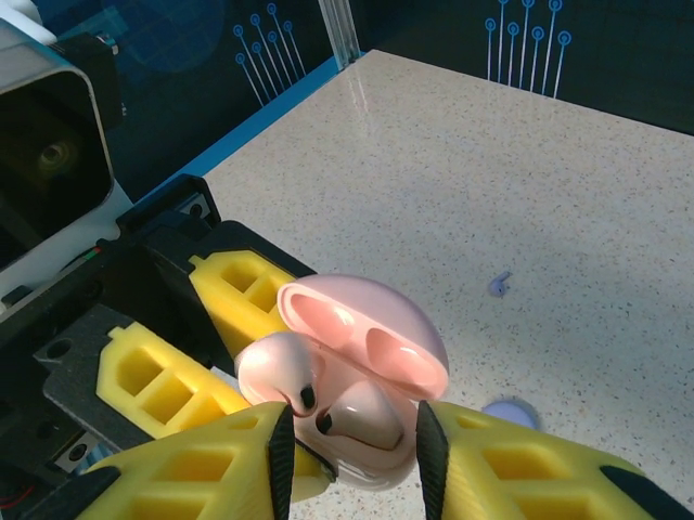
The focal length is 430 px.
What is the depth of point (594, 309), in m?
0.409
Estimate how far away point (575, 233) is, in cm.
46.4
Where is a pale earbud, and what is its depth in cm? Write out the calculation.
Pixel: (362, 416)
Opposite edges: (333, 404), (400, 421)
Span in pixels = sqrt((400 - 333)^2 + (421 - 404)^2) = 69 px
Physical span: about 1.5 cm
Distance from the camera = focal length * physical span / span in pixels = 430 * 1.5 / 69 = 9.3 cm
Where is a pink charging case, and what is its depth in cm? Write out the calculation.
Pixel: (370, 335)
Opposite edges: (354, 276), (385, 489)
Span in pixels = sqrt((385 - 354)^2 + (489 - 276)^2) = 215 px
Physical span: about 5.0 cm
Distance from the camera = focal length * physical span / span in pixels = 430 * 5.0 / 215 = 10.0 cm
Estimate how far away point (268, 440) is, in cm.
7.1
